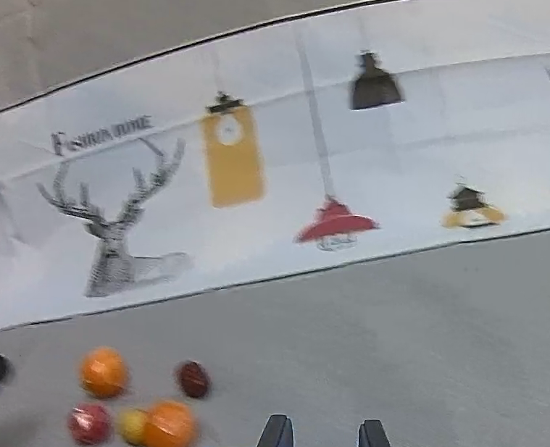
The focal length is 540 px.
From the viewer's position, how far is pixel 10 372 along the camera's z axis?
18.40 inches

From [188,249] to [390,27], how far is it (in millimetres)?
332

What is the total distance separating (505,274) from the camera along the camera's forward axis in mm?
414

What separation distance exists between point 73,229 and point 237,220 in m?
0.218

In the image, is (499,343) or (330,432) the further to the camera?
(499,343)

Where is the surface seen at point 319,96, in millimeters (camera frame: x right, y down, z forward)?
(47, -141, 590)

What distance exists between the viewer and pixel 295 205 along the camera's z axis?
0.577m

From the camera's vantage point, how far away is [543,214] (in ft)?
1.581

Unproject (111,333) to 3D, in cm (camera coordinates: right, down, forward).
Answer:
(-15.7, 10.1, 49.2)

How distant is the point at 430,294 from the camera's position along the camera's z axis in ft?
1.372

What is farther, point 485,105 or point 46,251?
point 46,251

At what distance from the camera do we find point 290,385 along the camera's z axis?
0.367m

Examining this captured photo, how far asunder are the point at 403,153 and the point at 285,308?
221mm

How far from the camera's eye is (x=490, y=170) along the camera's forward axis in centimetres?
53.6

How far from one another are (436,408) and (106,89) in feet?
1.711

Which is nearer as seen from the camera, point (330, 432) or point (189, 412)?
point (330, 432)

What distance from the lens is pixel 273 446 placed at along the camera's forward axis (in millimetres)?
112
